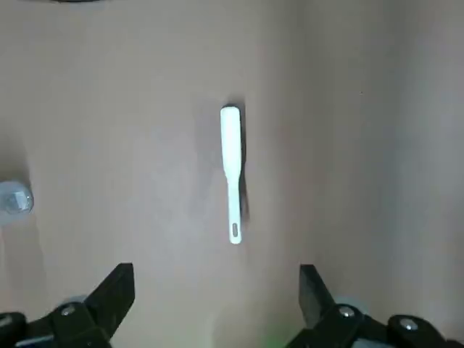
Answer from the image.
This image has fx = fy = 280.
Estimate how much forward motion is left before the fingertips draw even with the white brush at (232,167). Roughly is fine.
The approach-axis offset between the TCP and the white brush at (232,167) is 43 centimetres.

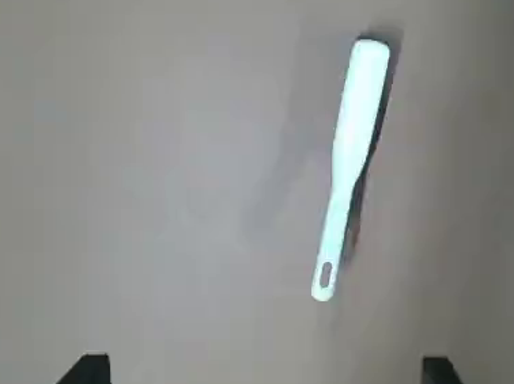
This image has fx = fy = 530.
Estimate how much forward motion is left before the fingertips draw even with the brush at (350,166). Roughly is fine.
The approach-axis offset between the TCP and the brush at (350,166) is 42 centimetres.

